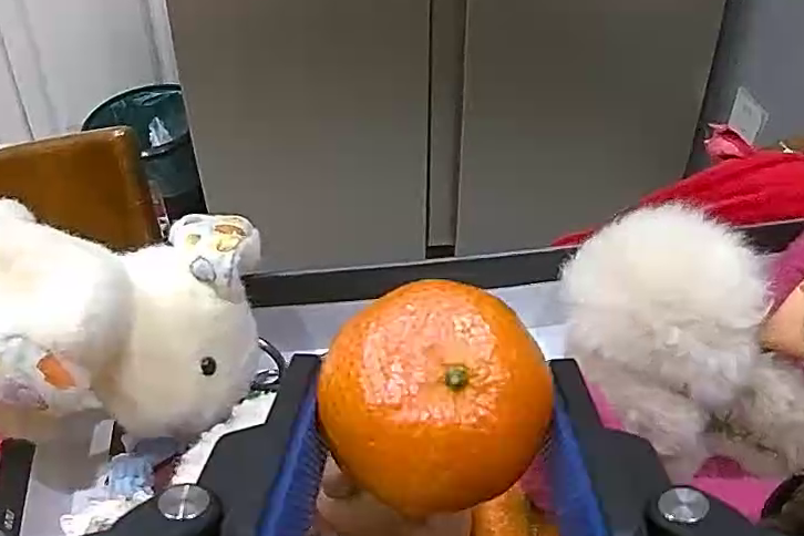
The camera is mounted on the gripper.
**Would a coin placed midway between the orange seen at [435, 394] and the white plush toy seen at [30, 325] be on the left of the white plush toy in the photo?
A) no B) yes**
A) no

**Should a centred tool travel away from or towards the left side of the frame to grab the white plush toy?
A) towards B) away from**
A) towards

